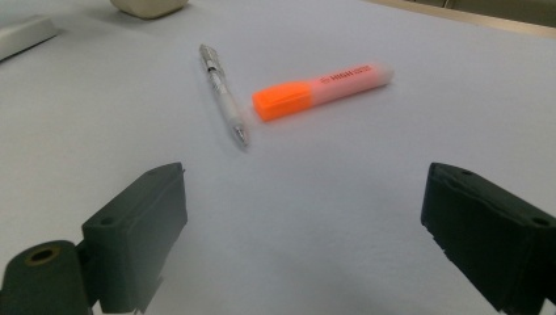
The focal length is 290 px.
<question>Which sits closer to the camera, the point at (470, 26) or the point at (380, 209), in this frame?
1: the point at (470, 26) 2: the point at (380, 209)</question>
<answer>2</answer>
<question>What is the depth value of the point at (349, 185)?
1: 0.168 m 2: 0.078 m</question>
<answer>1</answer>
<question>Tell me the distance between the camera and the point at (458, 289).
1: 0.029 m 2: 0.268 m 3: 0.061 m 4: 0.128 m</question>
<answer>4</answer>
<question>which of the point at (238, 112) and the point at (173, 201) does the camera see from farther away
1: the point at (173, 201) 2: the point at (238, 112)</question>
<answer>2</answer>
